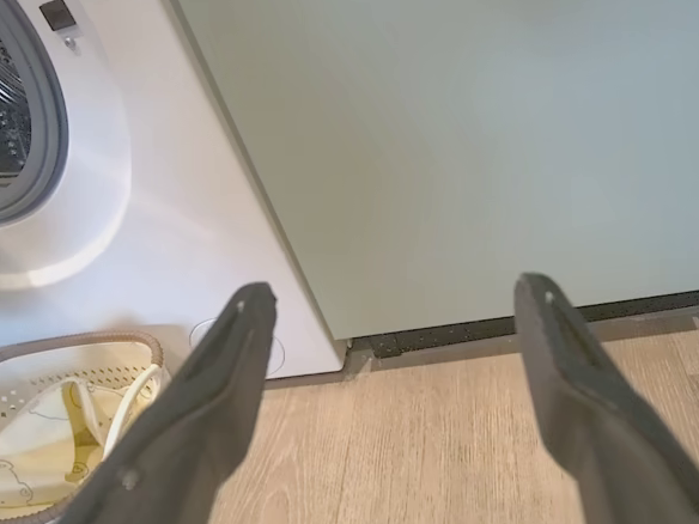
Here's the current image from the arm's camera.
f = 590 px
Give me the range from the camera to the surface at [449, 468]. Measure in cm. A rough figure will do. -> ~61 cm
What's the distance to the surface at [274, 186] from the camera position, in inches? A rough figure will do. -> ~22 in
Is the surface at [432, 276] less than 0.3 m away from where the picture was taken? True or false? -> false
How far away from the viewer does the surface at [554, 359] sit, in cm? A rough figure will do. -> ~9 cm
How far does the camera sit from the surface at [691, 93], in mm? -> ~439 mm
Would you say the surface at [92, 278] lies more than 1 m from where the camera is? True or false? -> false
